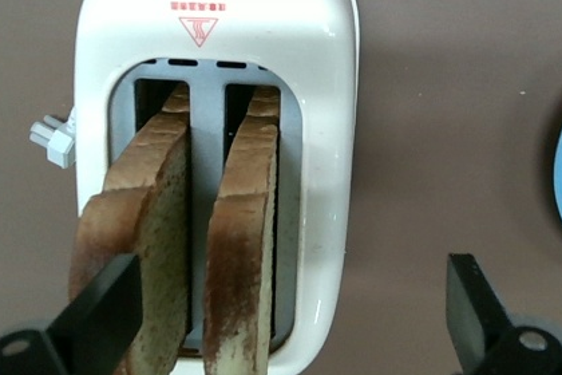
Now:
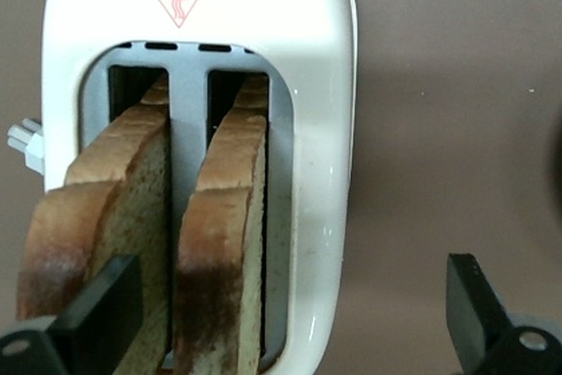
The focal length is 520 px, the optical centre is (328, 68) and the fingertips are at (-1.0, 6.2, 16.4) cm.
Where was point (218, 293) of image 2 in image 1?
[241, 286]
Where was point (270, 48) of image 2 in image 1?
[282, 65]
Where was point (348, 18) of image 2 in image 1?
[351, 35]
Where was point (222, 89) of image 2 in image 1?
[237, 99]
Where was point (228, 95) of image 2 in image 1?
[241, 104]
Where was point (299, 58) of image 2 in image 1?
[306, 73]
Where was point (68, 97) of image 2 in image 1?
[100, 107]
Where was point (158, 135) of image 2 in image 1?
[180, 143]
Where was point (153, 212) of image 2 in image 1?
[176, 211]
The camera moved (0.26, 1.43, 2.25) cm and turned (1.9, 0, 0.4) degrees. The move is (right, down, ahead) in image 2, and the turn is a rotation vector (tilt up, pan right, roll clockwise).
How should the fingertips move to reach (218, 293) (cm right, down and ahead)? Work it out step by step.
Same point in image 1: (241, 286)
Lens distortion: small
Without the rotation = (241, 286) rotated by (-1.9, 0, -0.4) degrees = (241, 307)
Parallax in x = 241 - 218 = 23 px
Pixels from centre = 241 - 328 = -87 px
Depth = (focal length · move right - pixels from centre · move ahead) / parallax = (520 · 0.26 - (-87) · 2.25) / 23 = (135.2 - (-195.75)) / 23 = 330.95 / 23 = 14.4 cm
Right of the camera = (x - centre x) · depth / focal length = (218 - 328) · 14.4 / 520 = -3.0 cm
Down from the camera = (y - centre y) · depth / focal length = (293 - 68) · 14.4 / 520 = 6.2 cm
Offset = (right, down, depth) - fingertips = (-3.0, 6.2, 14.4) - (-1.0, 6.2, 16.4) = (-2.0, 0.0, -2.0) cm
Between the fingers? maybe
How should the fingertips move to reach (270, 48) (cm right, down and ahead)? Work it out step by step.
Same point in image 1: (282, 65)
Lens distortion: small
Without the rotation = (282, 65) rotated by (-1.9, 0, -0.4) degrees = (282, 83)
Parallax in y = 83 - 48 = 35 px
Pixels from centre = 83 - 68 = 15 px
Depth = (focal length · move down - pixels from centre · move ahead) / parallax = (520 · 1.43 - 15 · 2.25) / 35 = (743.6 - 33.75) / 35 = 709.85 / 35 = 20.3 cm
Right of the camera = (x - centre x) · depth / focal length = (270 - 328) · 20.3 / 520 = -2.3 cm
Down from the camera = (y - centre y) · depth / focal length = (48 - 68) · 20.3 / 520 = -0.8 cm
Offset = (right, down, depth) - fingertips = (-2.3, -0.8, 20.3) - (-1.0, 6.2, 16.4) = (-1.3, -7.0, 3.9) cm
Between the fingers? no
